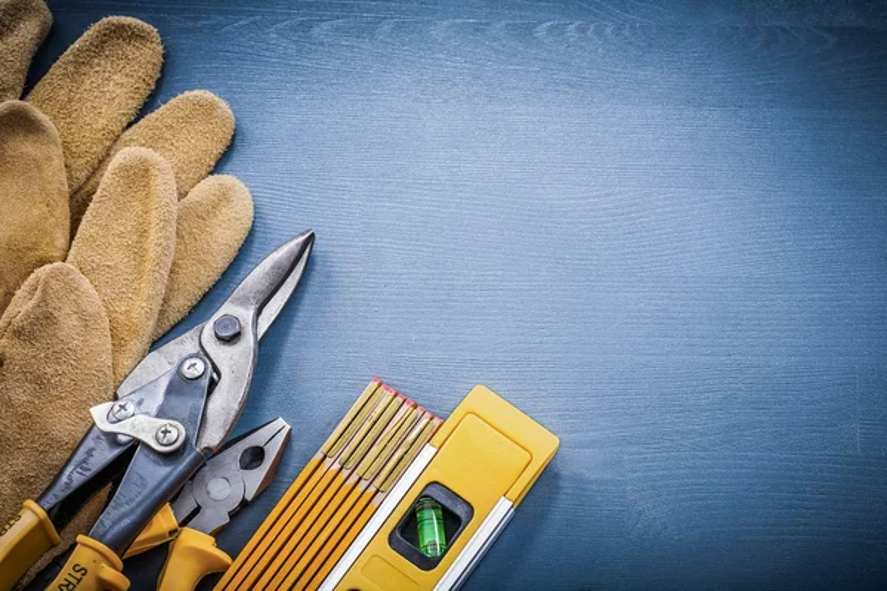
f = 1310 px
- the pliers jaw camera distance: 0.511 m
- viewer distance to the surface at x=532, y=133: 0.560 m
- the metal tool head at x=232, y=337 depth (from camera): 0.498 m
